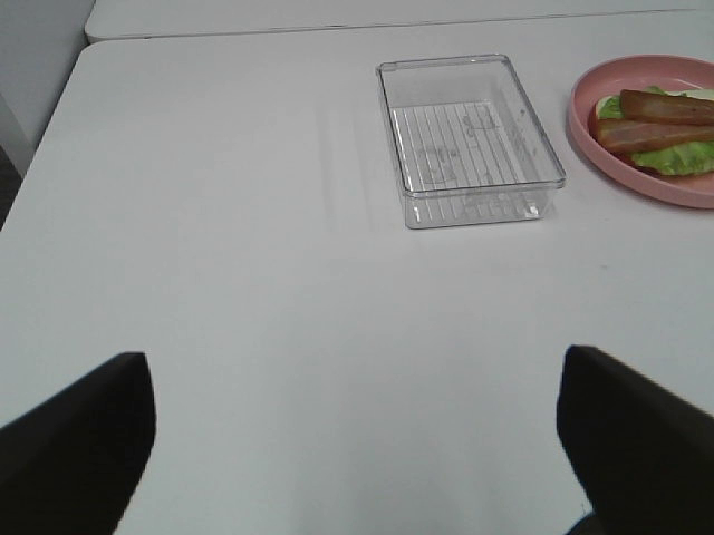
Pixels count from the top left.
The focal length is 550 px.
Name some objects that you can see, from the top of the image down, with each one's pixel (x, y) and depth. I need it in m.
- pink plate: [669, 73]; 0.591 m
- green lettuce: [691, 157]; 0.495 m

